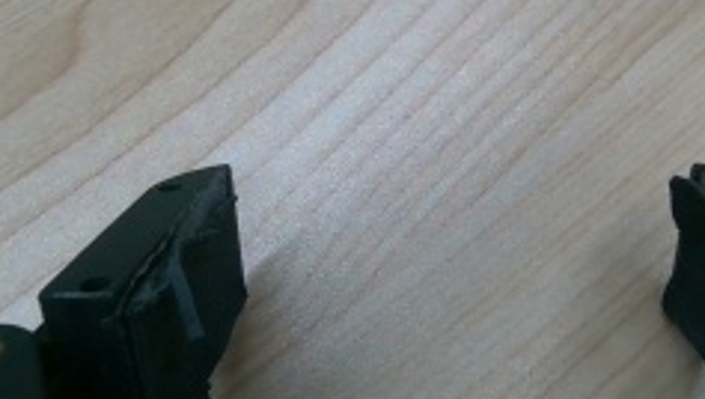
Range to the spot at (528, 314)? 10.0 cm.
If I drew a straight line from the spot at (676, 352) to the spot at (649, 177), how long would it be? 3.1 cm.
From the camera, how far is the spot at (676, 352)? 9.5 cm.
